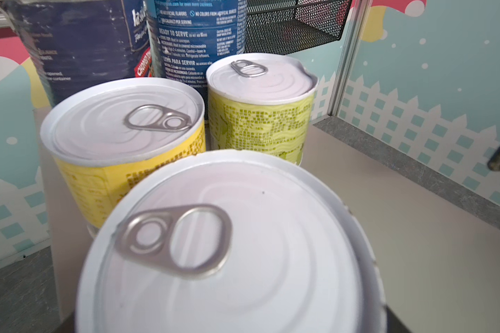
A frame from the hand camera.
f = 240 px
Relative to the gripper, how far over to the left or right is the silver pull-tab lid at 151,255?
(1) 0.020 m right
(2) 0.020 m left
(2)
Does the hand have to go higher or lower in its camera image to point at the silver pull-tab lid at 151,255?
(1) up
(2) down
(1)
